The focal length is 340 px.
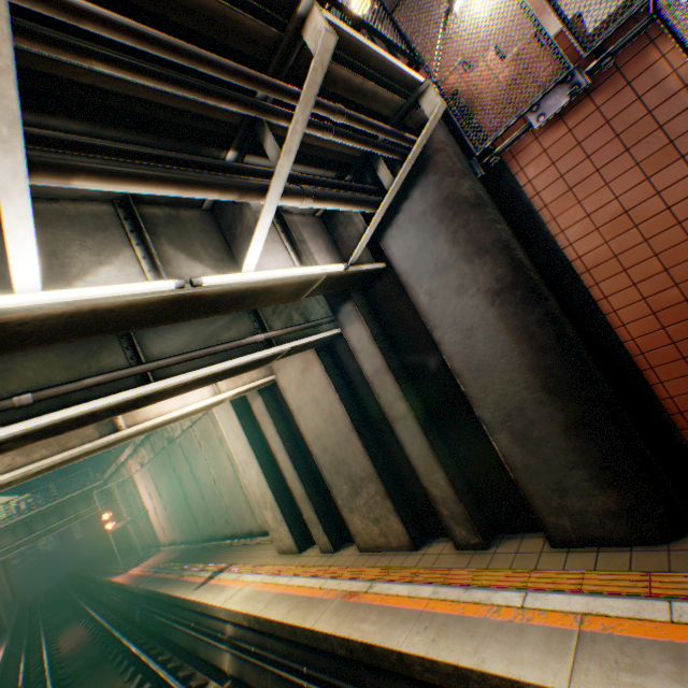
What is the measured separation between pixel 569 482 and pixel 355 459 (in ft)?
11.9

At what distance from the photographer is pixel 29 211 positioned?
210 cm

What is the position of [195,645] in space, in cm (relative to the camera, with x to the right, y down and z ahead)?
(-415, 840, 959)

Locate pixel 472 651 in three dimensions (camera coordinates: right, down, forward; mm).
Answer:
(1387, 3324, 3713)

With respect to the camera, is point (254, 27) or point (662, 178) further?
point (662, 178)

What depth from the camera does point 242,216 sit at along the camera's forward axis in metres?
3.68

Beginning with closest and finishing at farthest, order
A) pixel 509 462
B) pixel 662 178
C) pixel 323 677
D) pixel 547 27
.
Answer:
pixel 662 178 → pixel 509 462 → pixel 323 677 → pixel 547 27

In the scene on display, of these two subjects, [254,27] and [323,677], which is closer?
[254,27]

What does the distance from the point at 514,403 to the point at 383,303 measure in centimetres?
256

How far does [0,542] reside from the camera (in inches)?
964

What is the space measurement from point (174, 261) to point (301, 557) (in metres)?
8.07

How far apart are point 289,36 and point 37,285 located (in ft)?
8.71

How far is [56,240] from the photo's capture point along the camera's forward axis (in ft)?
9.40

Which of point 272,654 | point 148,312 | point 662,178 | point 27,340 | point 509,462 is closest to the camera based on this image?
point 27,340

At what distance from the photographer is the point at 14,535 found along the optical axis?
2503 cm

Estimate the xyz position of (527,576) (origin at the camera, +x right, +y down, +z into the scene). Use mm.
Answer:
(2296, 2915, 4309)

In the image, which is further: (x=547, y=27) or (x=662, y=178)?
(x=547, y=27)

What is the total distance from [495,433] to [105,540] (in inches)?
1790

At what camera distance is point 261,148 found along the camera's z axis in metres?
3.92

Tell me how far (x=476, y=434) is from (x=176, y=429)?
534 inches

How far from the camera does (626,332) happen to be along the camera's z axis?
403 centimetres

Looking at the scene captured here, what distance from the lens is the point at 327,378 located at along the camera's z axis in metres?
6.74

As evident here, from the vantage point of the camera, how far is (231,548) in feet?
42.0
